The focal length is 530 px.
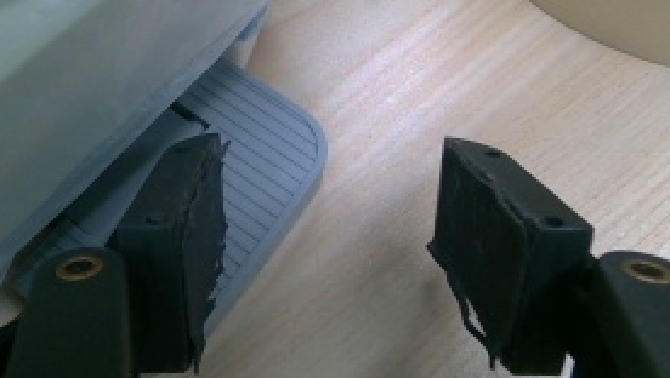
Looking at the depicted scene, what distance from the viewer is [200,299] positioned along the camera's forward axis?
0.257 feet

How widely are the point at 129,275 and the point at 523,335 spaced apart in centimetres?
5.5

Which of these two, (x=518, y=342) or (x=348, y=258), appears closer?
(x=518, y=342)

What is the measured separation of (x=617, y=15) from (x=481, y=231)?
0.093m

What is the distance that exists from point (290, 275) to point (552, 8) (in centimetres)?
10.5

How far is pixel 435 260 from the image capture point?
0.117 meters

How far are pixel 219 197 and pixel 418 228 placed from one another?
0.162 feet

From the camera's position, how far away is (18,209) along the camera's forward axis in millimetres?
90

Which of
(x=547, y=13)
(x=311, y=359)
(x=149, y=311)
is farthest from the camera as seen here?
(x=547, y=13)

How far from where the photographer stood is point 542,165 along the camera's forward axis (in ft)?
0.430

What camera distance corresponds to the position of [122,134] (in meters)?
0.093

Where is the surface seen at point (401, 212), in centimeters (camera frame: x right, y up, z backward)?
(1.5, -0.5, -12.5)

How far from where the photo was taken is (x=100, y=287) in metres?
0.062

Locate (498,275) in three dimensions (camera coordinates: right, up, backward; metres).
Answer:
(0.023, -0.012, -0.079)

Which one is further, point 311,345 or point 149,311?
point 311,345

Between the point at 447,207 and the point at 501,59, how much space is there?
0.068 metres

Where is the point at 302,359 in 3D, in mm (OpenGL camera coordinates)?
(-7, -35, -110)

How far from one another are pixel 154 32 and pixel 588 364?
0.082 m

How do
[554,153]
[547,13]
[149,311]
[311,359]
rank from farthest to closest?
1. [547,13]
2. [554,153]
3. [311,359]
4. [149,311]

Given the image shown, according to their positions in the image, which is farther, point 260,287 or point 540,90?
point 540,90

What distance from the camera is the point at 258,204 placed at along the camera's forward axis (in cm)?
11.8

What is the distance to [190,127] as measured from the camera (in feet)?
0.410

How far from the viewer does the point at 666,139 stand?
13.5 centimetres
